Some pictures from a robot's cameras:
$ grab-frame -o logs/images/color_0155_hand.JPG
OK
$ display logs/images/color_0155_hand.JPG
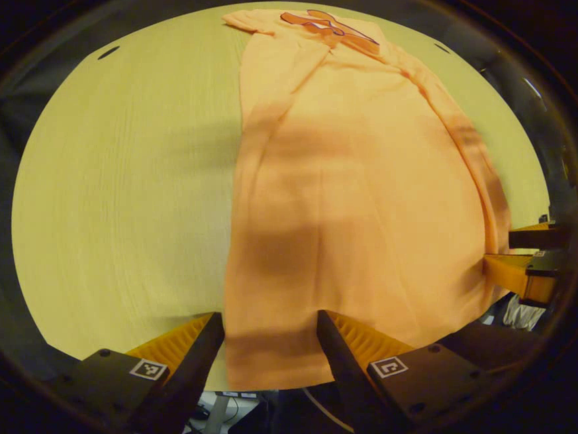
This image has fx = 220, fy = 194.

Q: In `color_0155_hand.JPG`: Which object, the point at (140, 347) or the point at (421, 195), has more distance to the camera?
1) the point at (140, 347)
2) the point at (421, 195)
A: 2) the point at (421, 195)
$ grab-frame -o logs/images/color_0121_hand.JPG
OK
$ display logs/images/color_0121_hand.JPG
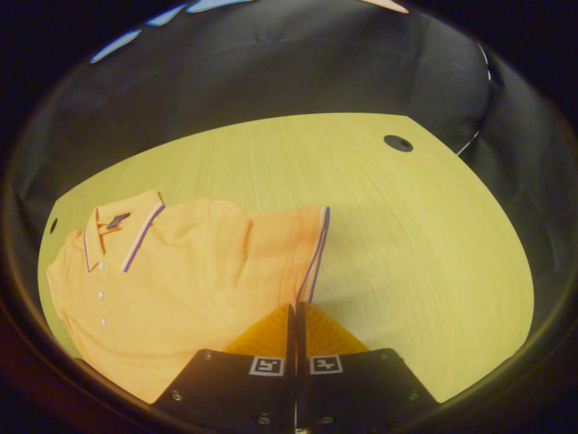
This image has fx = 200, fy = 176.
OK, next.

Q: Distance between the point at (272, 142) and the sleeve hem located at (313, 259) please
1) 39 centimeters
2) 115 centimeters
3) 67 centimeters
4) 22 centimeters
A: 4) 22 centimeters
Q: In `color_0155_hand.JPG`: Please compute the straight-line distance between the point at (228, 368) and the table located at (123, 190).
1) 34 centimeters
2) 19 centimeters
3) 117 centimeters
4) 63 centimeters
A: 2) 19 centimeters
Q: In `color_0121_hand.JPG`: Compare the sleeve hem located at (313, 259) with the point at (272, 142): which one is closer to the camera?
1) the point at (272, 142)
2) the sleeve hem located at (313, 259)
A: 2) the sleeve hem located at (313, 259)
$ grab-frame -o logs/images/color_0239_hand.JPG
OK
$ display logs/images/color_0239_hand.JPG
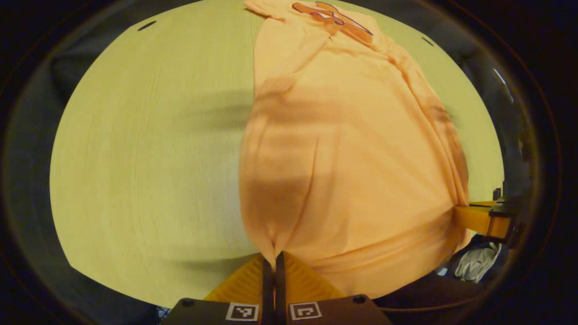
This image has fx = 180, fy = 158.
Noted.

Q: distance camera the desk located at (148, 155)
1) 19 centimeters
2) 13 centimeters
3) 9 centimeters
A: 2) 13 centimeters
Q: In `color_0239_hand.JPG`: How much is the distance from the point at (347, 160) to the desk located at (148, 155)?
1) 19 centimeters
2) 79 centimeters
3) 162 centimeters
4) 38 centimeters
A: 1) 19 centimeters
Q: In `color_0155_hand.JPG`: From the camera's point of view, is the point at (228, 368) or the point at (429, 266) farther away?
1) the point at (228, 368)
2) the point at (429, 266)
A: 2) the point at (429, 266)
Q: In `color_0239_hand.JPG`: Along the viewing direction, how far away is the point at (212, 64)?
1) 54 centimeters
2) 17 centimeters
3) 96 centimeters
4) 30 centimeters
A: 2) 17 centimeters
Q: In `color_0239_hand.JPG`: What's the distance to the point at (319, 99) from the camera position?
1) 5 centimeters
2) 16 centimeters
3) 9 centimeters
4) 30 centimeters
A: 2) 16 centimeters
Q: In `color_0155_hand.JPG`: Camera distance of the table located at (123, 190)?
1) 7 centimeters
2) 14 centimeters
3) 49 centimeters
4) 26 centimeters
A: 2) 14 centimeters
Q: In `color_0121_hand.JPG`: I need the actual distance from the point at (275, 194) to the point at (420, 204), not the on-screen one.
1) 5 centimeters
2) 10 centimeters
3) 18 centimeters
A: 3) 18 centimeters
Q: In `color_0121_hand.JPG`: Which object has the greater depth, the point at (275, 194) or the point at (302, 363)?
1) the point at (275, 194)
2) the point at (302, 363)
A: 1) the point at (275, 194)
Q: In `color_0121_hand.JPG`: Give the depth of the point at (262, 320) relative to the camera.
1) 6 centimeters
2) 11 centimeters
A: 2) 11 centimeters
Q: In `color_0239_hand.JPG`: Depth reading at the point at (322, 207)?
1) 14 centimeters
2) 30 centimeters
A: 1) 14 centimeters
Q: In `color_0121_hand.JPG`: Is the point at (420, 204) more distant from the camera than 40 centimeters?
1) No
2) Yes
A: 1) No
